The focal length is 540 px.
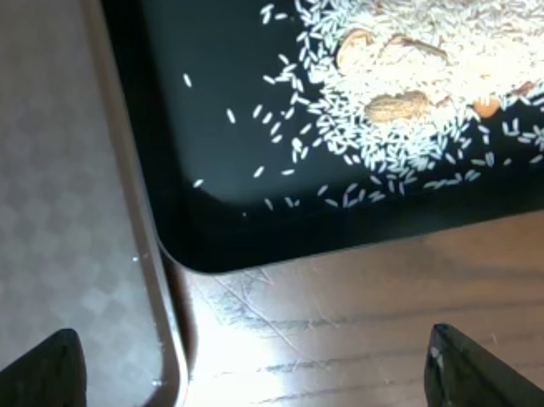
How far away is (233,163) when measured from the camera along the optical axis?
270 millimetres

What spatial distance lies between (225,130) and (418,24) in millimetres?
105

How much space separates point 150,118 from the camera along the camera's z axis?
0.258m

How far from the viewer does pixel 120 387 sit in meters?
0.292

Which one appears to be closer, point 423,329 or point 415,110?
point 415,110

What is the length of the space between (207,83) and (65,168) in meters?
0.084

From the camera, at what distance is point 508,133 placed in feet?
0.875

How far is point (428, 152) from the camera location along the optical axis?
268 millimetres

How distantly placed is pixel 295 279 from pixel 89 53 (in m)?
0.155

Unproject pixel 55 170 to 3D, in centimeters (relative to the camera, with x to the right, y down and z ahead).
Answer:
(-11.1, -1.7, 27.0)

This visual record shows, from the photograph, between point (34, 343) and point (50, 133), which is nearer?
point (50, 133)

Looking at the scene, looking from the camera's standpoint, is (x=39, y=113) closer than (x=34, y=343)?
Yes

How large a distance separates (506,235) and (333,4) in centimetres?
14.5

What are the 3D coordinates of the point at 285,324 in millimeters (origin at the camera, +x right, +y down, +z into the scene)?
(7, 63, 288)

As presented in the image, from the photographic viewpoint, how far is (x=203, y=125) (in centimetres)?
26.6

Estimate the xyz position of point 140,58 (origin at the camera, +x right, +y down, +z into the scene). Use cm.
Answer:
(-6.4, -7.0, 25.5)

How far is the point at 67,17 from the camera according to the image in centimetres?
25.6

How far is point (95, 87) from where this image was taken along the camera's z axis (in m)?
0.262

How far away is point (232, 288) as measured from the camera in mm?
284

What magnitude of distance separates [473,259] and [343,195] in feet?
0.246

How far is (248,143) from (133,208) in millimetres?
67
